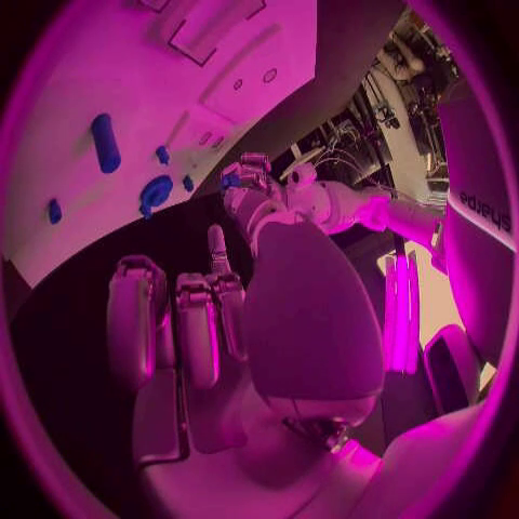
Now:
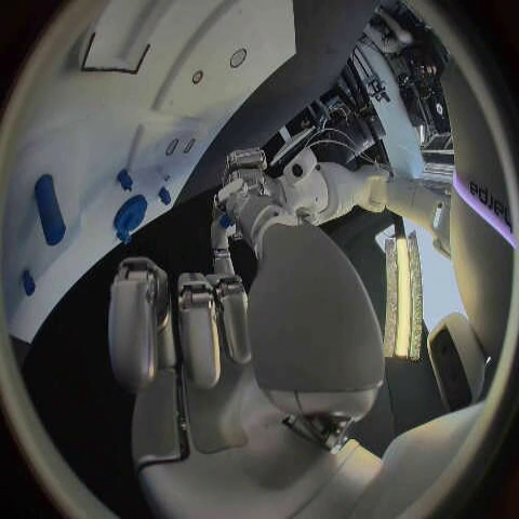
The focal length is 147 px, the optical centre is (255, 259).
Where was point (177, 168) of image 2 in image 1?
[204, 159]
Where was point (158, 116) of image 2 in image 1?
[202, 108]
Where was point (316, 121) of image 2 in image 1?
[326, 142]
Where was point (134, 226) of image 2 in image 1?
[157, 204]
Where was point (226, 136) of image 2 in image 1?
[247, 142]
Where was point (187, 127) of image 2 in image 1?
[220, 124]
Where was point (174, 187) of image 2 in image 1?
[198, 177]
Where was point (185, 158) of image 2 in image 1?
[212, 152]
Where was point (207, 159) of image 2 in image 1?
[227, 159]
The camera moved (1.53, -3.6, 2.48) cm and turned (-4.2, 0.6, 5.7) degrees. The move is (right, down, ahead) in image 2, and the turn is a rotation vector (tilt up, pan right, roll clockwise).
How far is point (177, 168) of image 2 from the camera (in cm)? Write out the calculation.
Match in image 1: (204, 159)
Lens distortion: too large to triangulate
Depth: about 21.9 cm
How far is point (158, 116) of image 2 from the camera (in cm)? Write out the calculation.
Match in image 1: (202, 108)
Lens distortion: too large to triangulate
Depth: about 9.7 cm
